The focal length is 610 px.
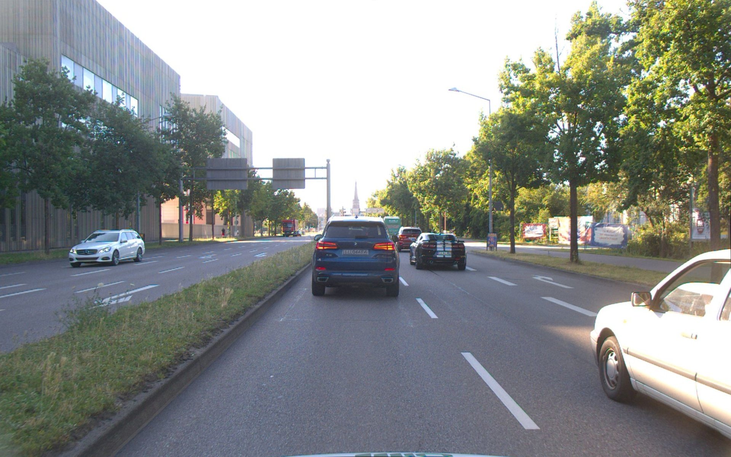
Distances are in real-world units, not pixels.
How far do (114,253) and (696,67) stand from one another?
75.6 feet

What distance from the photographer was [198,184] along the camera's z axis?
64809 millimetres

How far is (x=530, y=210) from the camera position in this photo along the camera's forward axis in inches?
2641

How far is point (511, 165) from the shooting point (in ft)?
113

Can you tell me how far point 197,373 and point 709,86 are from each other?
46.6 feet

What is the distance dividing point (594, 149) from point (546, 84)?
9.80ft

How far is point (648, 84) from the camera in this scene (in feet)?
48.0

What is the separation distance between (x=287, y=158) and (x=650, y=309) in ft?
189

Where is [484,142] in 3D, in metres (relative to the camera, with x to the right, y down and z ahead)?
(6.39, -4.43, 34.85)

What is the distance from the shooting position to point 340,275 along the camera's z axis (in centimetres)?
1258

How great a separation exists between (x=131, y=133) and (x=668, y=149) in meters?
35.5

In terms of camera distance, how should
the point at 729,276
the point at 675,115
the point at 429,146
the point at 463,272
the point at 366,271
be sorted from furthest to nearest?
the point at 429,146, the point at 463,272, the point at 675,115, the point at 366,271, the point at 729,276

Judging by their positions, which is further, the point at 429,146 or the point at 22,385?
the point at 429,146

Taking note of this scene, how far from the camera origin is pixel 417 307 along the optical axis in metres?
12.1

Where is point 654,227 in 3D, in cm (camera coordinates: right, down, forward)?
(1690, 15, 3675)

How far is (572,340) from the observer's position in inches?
343

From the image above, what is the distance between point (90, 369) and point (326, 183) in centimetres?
5646

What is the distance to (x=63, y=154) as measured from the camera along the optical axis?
35286 mm

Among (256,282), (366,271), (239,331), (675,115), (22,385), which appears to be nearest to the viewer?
(22,385)

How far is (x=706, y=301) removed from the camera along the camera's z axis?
4.53m

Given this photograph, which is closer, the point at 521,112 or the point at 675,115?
the point at 675,115

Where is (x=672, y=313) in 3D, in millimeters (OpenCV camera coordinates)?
(2236, 632, 4571)

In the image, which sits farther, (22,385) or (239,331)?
(239,331)
